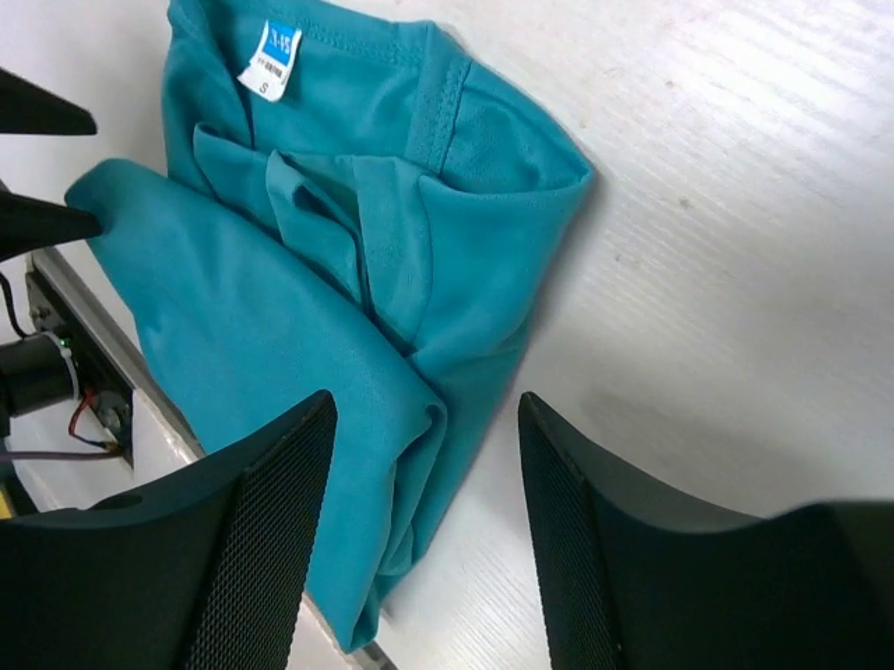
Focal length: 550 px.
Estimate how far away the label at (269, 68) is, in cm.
21.6
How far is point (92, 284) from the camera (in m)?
0.435
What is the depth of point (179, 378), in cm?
30.4
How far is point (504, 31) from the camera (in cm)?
15.9
